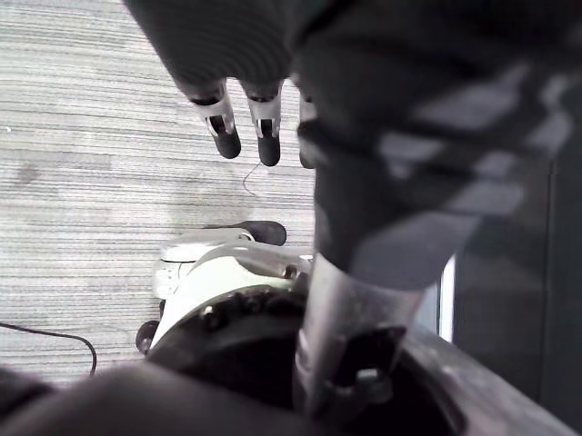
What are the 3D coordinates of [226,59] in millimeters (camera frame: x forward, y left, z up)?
(80, 21, 48)

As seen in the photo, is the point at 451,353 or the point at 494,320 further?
the point at 494,320

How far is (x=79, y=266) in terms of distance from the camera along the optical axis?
0.522 meters

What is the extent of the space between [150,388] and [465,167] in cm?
8.3

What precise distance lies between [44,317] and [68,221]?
7.26 inches

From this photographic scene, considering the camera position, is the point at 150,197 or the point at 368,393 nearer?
the point at 368,393

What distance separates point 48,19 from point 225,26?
28.32 inches

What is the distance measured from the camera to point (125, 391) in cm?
6.1

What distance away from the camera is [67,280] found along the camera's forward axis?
51.8cm

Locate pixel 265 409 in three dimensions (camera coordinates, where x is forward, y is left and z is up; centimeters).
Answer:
(7.0, 0.9, -4.6)

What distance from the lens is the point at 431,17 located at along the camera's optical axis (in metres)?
0.046

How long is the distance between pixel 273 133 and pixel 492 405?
0.522ft

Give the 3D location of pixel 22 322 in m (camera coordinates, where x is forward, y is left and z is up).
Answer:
(0.503, 0.511, -0.178)

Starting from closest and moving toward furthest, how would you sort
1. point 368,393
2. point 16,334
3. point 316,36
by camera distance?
point 316,36
point 368,393
point 16,334

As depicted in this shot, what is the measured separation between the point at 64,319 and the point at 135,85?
1.529ft

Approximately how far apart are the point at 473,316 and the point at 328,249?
581mm

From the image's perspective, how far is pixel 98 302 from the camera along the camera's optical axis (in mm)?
527

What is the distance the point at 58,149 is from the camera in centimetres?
51.5

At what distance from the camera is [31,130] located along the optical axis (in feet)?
1.662

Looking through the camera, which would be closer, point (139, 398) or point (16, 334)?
point (139, 398)

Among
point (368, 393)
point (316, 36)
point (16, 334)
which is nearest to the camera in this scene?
point (316, 36)

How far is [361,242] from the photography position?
62mm

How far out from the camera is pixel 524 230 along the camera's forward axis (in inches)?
21.18
